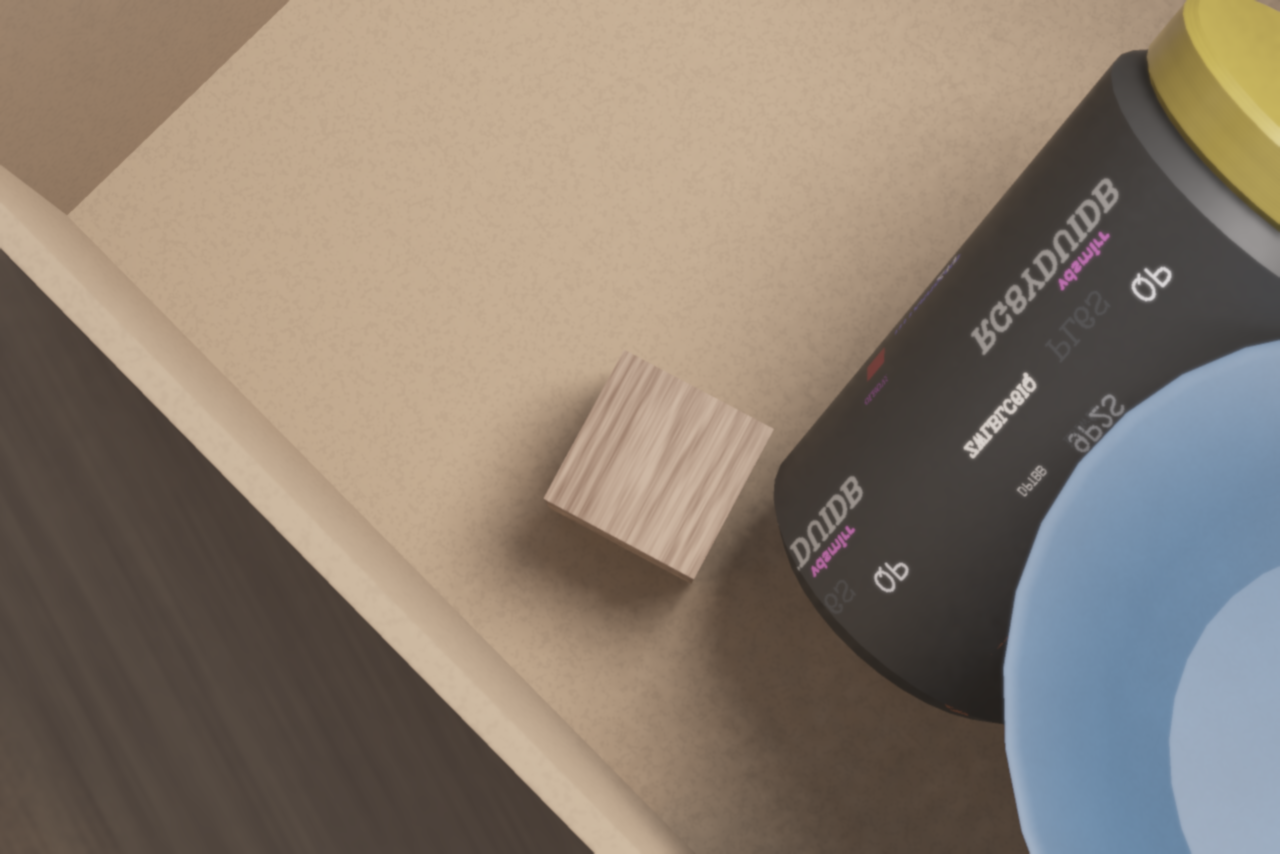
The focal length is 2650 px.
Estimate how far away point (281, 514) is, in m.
0.45
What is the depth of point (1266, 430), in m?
0.49
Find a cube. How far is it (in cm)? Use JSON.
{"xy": [657, 466], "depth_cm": 58.3}
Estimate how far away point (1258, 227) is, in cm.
49.1
